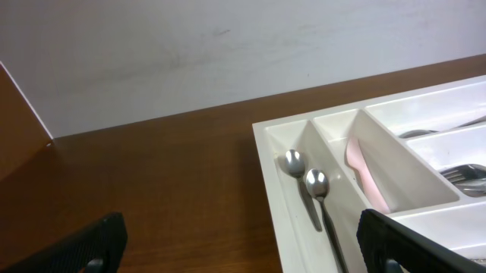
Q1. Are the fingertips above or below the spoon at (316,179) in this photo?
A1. Below.

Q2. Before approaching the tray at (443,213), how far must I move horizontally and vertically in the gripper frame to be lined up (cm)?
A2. 17.9 cm right, then 8.5 cm down.

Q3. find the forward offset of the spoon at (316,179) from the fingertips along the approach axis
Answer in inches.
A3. 7.3 in.

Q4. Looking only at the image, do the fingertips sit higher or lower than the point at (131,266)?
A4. Higher.

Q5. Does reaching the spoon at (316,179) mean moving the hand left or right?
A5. Right.

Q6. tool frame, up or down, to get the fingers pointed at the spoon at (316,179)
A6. Down.

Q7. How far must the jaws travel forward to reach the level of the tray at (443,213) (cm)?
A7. 9.6 cm.

